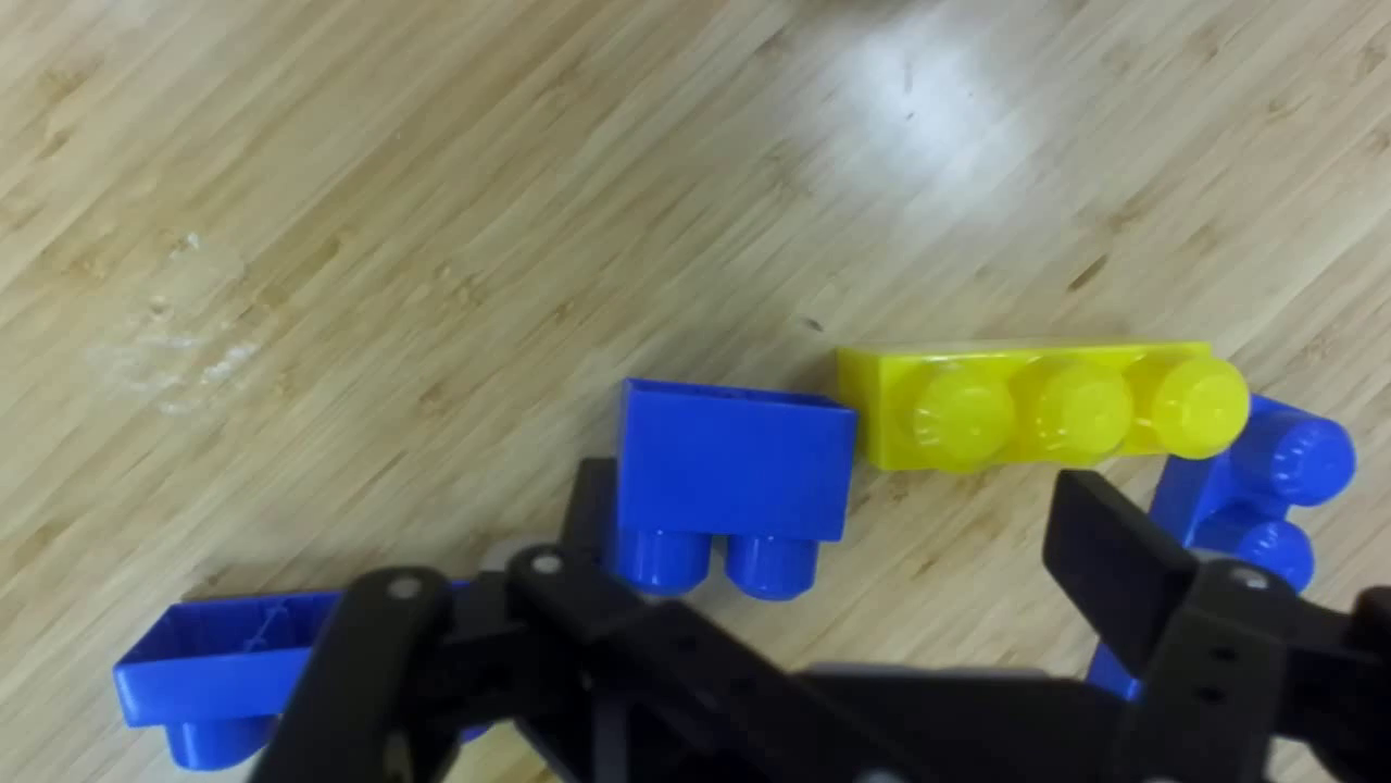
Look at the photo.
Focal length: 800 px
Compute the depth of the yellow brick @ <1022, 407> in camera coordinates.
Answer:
Looks like 20.4 cm.
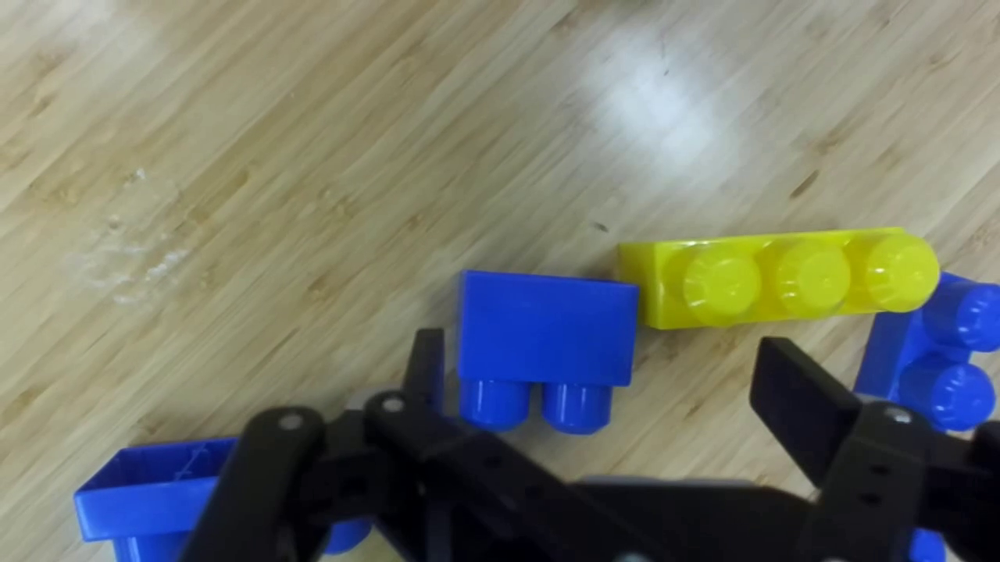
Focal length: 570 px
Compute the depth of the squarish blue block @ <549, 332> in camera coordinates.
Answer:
Looks like 20.4 cm.
